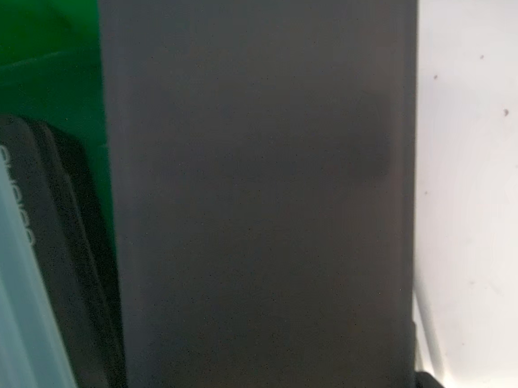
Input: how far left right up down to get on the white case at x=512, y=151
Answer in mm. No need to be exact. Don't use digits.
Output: right eighty-one millimetres and up fifty-three millimetres
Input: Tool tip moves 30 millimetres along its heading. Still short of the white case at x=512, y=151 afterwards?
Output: yes
